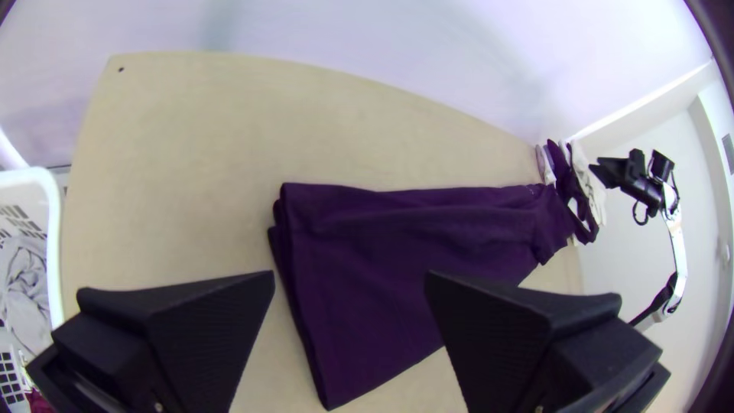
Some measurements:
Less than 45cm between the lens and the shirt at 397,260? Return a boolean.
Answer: True
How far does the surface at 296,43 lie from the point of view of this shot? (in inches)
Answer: 13.1in
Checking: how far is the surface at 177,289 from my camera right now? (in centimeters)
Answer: 5.8cm
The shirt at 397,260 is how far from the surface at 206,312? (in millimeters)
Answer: 215mm
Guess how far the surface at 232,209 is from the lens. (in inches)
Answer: 7.8in
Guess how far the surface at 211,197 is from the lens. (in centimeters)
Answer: 19.1cm
